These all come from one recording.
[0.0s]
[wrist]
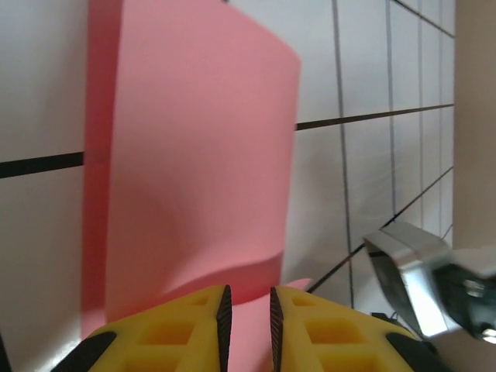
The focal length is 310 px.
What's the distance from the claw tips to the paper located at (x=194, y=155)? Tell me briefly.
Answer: That's about 59 millimeters.
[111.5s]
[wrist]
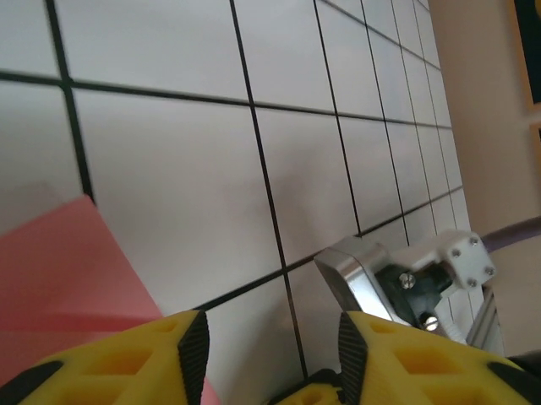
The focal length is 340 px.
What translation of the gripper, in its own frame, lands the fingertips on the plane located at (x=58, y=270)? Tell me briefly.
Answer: Head 73 millimeters to the left, 2 millimeters up and 22 millimeters forward.
